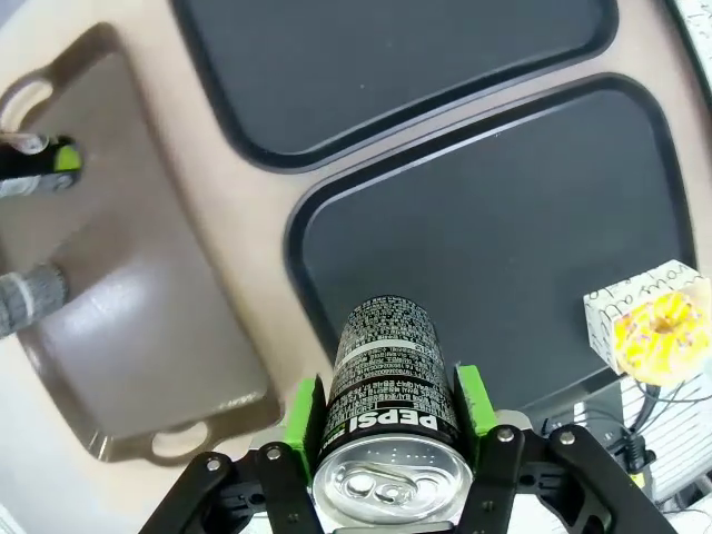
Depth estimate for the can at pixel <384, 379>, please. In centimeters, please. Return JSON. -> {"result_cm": 12.2}
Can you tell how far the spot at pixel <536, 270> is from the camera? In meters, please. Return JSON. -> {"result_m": 0.302}
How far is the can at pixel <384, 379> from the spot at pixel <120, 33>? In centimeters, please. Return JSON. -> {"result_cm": 35.8}
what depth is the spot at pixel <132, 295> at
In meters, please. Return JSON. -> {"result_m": 0.331}
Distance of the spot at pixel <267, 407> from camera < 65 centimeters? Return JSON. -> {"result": true}
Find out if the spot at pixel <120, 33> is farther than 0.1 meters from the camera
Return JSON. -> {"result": true}
